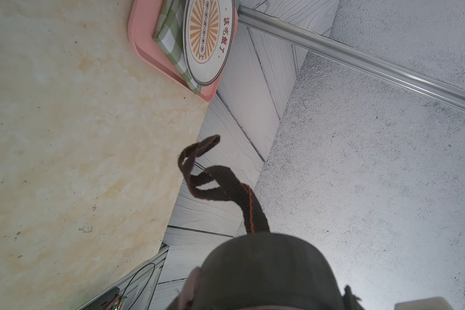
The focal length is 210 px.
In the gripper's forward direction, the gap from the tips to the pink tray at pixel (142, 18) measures 30.1 cm.
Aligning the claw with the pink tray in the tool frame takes 16.3 cm to the left and 14.6 cm up.
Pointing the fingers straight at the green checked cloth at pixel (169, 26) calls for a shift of 13.7 cm to the left and 14.2 cm up.
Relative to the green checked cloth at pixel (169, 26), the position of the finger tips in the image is lower.
